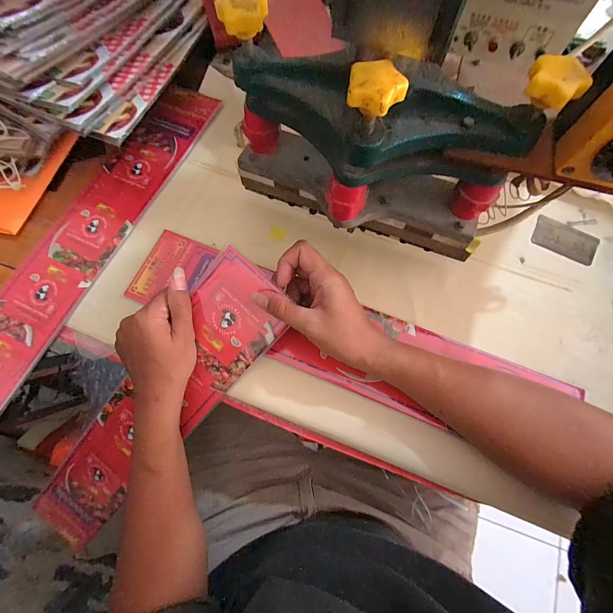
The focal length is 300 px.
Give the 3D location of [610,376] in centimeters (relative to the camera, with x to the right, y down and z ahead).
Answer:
(35.2, 8.1, 35.3)

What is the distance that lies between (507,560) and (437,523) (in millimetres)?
333

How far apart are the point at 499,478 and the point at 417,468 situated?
80mm

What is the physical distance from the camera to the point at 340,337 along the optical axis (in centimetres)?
30.0

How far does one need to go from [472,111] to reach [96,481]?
0.624 metres

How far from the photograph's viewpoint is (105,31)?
381 mm

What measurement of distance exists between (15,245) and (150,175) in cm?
20.3

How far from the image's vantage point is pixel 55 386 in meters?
1.085

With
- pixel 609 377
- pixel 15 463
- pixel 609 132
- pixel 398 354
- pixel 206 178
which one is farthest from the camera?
pixel 15 463

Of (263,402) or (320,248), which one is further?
(320,248)

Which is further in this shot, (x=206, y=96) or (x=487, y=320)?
(x=206, y=96)

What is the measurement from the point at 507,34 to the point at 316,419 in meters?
0.522

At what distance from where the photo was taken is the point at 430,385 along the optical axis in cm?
30.0

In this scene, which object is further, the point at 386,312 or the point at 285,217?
the point at 285,217

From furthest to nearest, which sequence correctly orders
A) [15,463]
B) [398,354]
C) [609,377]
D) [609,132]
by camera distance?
[15,463] → [609,377] → [398,354] → [609,132]

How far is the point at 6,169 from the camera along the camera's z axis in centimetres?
41.2

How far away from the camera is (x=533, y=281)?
0.395m

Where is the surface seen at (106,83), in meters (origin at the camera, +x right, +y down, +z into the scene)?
(-0.248, -0.277, 0.379)

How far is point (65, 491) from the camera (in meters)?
0.458

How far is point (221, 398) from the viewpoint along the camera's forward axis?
14.29 inches

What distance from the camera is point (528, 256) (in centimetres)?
40.7

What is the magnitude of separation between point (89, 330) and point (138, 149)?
0.281 meters

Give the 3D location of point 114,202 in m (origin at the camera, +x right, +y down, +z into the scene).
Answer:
(-0.274, -0.149, 0.435)
